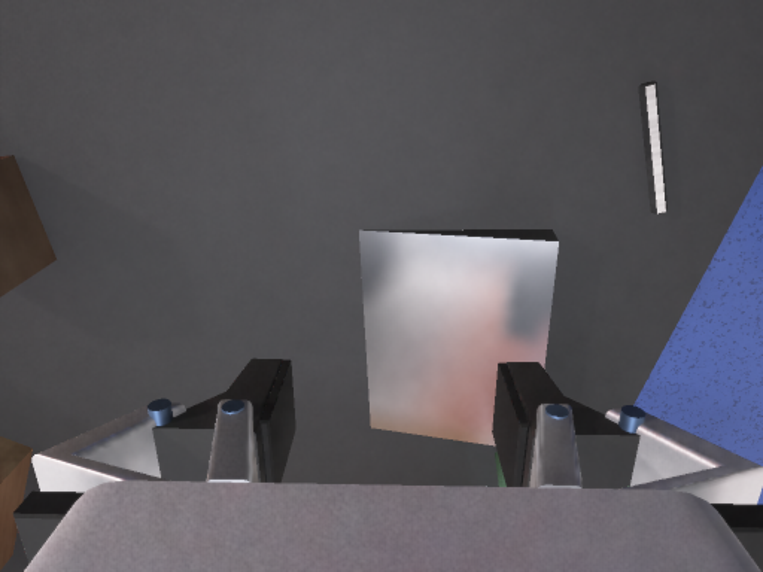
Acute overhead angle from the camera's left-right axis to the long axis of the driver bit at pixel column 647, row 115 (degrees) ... 73
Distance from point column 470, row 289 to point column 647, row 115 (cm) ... 6.1
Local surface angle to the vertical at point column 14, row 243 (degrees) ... 0
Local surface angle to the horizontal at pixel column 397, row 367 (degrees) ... 10
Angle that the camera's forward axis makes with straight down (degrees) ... 27
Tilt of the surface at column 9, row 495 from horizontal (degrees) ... 90
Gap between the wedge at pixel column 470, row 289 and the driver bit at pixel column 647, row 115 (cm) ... 2.4
